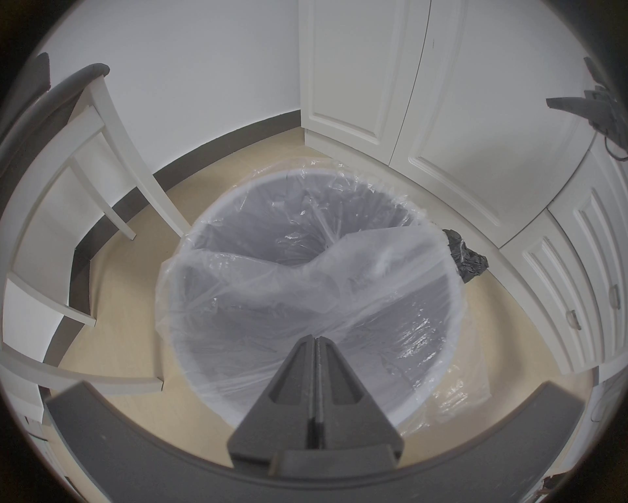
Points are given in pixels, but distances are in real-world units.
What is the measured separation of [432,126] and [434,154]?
7.1 cm

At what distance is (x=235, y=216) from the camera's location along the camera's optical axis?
0.494 ft

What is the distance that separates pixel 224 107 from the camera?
1.583 feet

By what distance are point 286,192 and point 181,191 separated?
616mm

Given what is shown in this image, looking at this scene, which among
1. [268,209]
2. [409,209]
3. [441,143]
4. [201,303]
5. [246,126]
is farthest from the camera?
[246,126]

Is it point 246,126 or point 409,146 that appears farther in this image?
point 246,126

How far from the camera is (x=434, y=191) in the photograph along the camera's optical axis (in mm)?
387

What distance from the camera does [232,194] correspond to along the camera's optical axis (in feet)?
0.482

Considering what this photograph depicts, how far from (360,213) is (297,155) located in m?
0.578

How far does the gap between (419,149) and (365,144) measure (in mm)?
169

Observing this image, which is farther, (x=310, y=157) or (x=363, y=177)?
(x=310, y=157)

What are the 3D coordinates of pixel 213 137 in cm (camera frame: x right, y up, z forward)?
(-40.7, 46.4, 53.8)

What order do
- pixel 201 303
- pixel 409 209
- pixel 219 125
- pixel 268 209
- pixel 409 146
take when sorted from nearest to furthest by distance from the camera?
pixel 201 303, pixel 409 209, pixel 268 209, pixel 409 146, pixel 219 125

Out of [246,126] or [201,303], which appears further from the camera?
[246,126]

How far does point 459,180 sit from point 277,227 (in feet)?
1.471

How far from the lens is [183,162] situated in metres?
0.514

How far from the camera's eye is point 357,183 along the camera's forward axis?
0.541 ft

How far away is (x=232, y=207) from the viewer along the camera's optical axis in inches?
5.77

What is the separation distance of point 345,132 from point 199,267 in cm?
57.2

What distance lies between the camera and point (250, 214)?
0.159m

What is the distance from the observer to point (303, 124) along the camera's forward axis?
22.37 inches

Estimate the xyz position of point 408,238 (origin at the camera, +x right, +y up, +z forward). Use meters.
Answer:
(0.080, 0.011, 0.131)

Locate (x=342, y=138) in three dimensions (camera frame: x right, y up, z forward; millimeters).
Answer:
(98, 383, 497)
